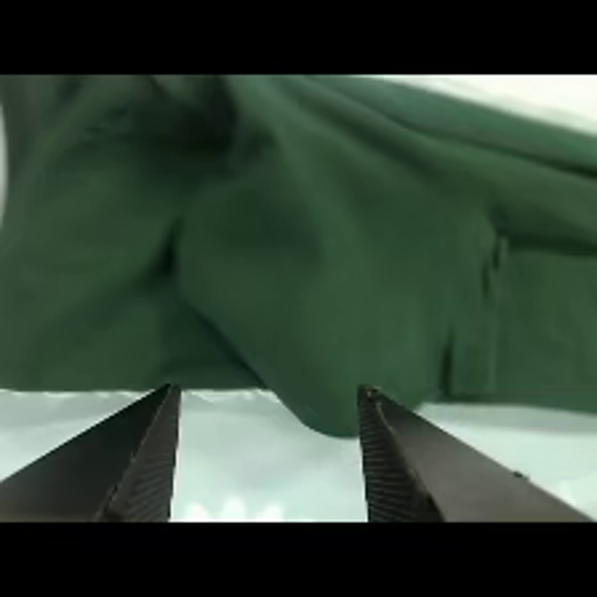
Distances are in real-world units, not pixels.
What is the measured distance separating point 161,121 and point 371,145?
107 mm

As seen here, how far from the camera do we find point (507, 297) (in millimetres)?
355

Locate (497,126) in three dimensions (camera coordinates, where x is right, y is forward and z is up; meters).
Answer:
(0.120, 0.351, 0.100)

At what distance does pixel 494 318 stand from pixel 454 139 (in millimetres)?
99

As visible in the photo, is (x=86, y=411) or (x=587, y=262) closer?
(x=86, y=411)

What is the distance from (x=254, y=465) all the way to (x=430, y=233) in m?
0.150

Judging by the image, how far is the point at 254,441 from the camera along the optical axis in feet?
1.034

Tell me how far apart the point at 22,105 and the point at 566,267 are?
0.976ft

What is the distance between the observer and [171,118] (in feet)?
0.958

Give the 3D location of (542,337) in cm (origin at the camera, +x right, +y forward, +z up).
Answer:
(15.0, 36.3, -1.6)

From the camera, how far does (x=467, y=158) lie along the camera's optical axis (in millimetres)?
341

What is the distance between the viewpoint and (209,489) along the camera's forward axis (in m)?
0.309

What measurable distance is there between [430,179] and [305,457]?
15.8 cm

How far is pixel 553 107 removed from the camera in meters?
0.363

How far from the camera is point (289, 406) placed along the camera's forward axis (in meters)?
0.309

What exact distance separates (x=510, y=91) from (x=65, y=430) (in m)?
0.292

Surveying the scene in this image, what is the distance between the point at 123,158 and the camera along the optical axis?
288mm

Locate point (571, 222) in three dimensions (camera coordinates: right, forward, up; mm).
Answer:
(165, 360, 49)

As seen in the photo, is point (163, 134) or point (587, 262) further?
point (587, 262)

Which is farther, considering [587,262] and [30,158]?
[587,262]

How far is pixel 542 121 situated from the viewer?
36.1 cm
